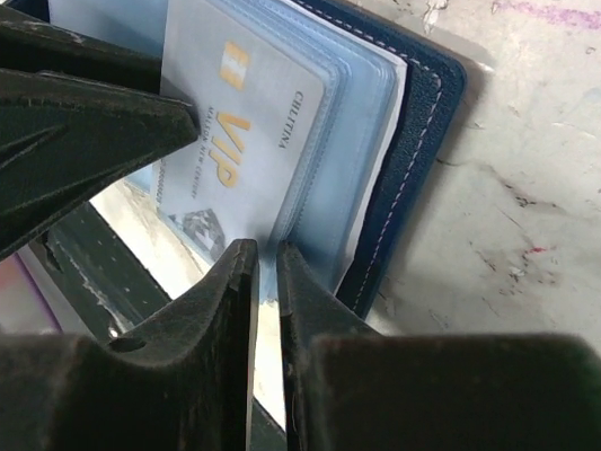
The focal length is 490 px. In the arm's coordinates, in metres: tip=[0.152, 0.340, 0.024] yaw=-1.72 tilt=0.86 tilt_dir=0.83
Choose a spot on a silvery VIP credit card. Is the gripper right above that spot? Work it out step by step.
Silvery VIP credit card: pixel (222, 179)
Where the gripper would land: (291, 237)
Offset right in the image: about -0.017 m
Offset up in the image: about 0.019 m
Image right, in the arm's axes = (cos(yaw), sin(yaw)) = (cos(-1.72), sin(-1.72)) = (-0.149, -0.989)
Image up, in the arm's axes = (-sin(yaw), cos(yaw)) = (0.989, -0.149)
Move = offset right * image right + offset up * image up = -0.017 * (-0.149, -0.989) + 0.019 * (0.989, -0.149) = (0.021, 0.014) m
New position = tip + move = (0.152, 0.340) + (0.021, 0.014) = (0.173, 0.354) m
Distance to move = sqrt(0.021^2 + 0.014^2) = 0.025 m
Lined up (within 0.02 m)? 0.025 >= 0.02, so no
